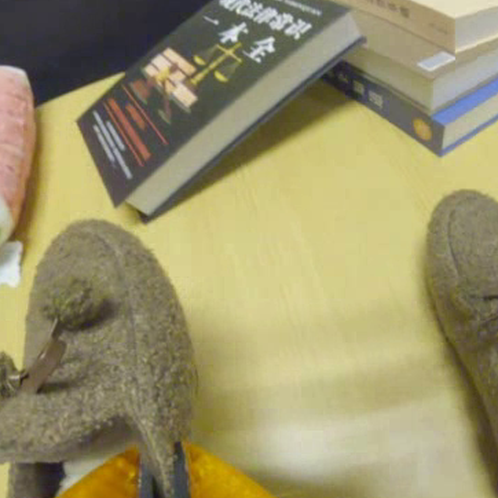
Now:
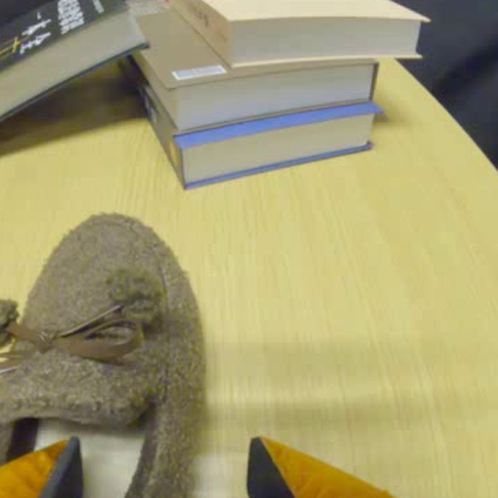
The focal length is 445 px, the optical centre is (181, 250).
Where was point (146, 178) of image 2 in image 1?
[404, 154]
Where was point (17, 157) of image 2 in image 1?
[263, 162]
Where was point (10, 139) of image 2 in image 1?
[245, 146]
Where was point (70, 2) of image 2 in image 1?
[243, 3]
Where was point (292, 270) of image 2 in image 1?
out of view
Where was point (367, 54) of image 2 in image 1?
out of view
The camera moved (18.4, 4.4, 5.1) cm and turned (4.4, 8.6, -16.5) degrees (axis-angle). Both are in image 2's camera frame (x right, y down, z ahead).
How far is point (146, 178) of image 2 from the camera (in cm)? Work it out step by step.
In image 1: (404, 154)
Lens distortion: too large to triangulate
Depth ≈ 32.3 cm
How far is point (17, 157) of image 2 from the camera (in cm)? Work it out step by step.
In image 1: (263, 162)
Lens distortion: too large to triangulate
Depth ≈ 36.1 cm
